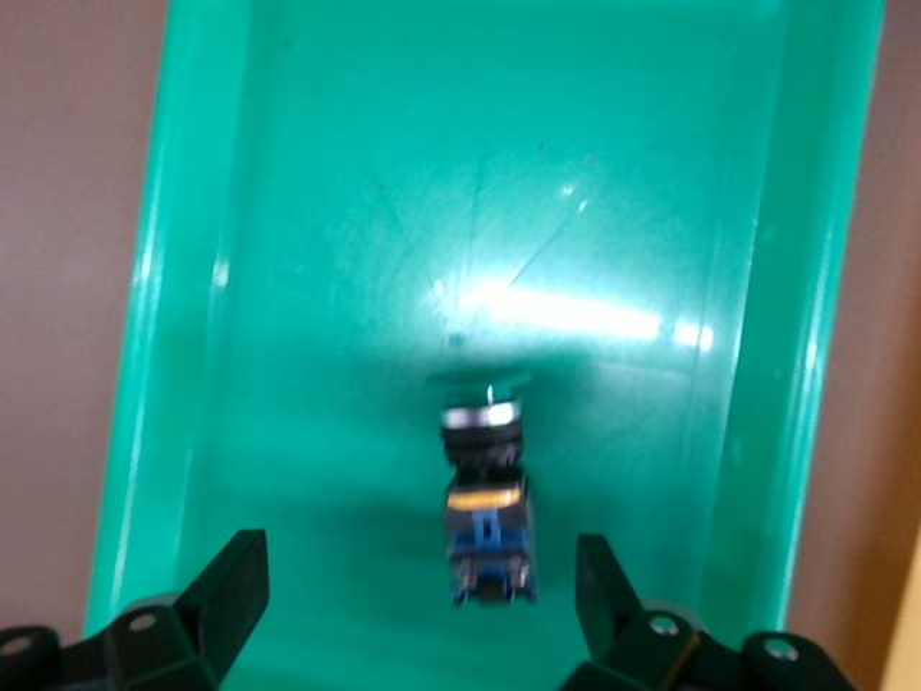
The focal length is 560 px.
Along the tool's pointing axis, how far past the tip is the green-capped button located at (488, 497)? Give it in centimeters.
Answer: 2.1 centimeters
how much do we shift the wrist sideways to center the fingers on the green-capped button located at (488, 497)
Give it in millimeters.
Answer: right 19 millimeters
